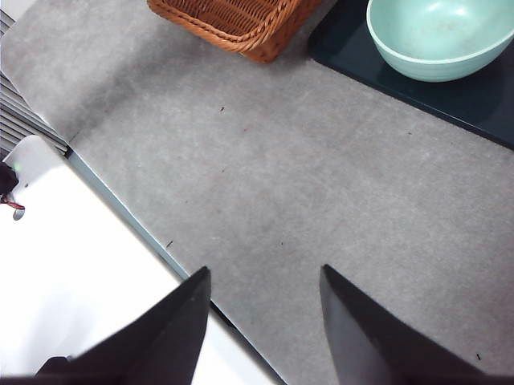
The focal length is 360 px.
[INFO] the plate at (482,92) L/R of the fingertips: right
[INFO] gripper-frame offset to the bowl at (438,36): 6.4 in to the right / 3.3 in up / 10.3 in forward
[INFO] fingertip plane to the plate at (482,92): 8.4 in
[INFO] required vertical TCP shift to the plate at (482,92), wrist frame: 1.5 in up
